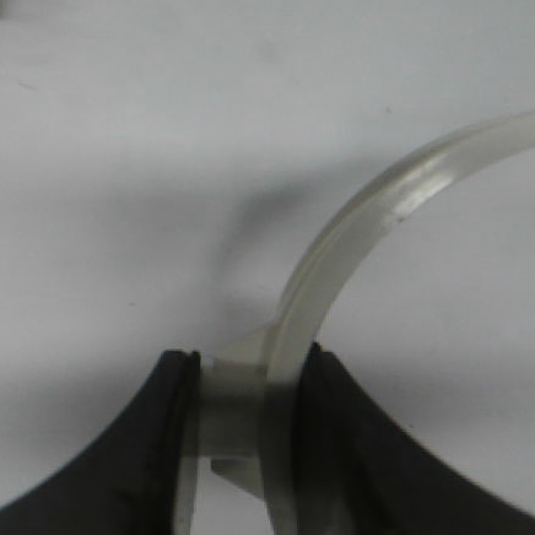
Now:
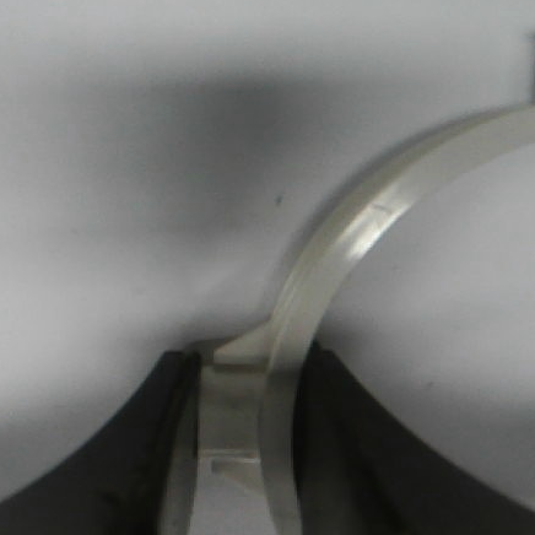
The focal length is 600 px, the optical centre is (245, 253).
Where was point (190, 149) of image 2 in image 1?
[300, 200]
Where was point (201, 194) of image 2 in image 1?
[305, 227]
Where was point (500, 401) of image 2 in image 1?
[484, 365]
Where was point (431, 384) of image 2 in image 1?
[441, 352]
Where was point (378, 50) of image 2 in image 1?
[410, 147]
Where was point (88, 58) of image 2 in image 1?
[245, 146]
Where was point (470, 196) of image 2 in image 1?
[465, 235]
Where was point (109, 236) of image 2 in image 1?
[251, 250]
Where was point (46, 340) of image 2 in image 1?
[210, 312]
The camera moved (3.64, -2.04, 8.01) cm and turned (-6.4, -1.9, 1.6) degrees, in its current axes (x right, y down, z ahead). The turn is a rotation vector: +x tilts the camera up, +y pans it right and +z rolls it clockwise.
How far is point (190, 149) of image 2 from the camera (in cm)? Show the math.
Match in image 1: (300, 200)
Lens distortion: small
Corrected for the turn = (300, 200) rotated by (6.4, 1.9, -1.6) degrees = (319, 129)
Disparity in x = 319 − 190 = 129 px
Pixels from centre = 319 − 245 = 74 px
Depth = (focal length × move right − pixels from centre × move ahead) / disparity = (600 × 3.64 − 74 × 8.01) / 129 = (2184 − 592.74) / 129 = 1591.26 / 129 = 12.3 cm
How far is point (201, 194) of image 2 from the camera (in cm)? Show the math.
Match in image 1: (305, 227)
Lens distortion: small
Corrected for the turn = (305, 227) rotated by (6.4, 1.9, -1.6) degrees = (324, 157)
Disparity in x = 324 − 201 = 123 px
Pixels from centre = 324 − 245 = 79 px
Depth = (focal length × move right − pixels from centre × move ahead) / disparity = (600 × 3.64 − 79 × 8.01) / 123 = (2184 − 632.79) / 123 = 1551.21 / 123 = 12.6 cm
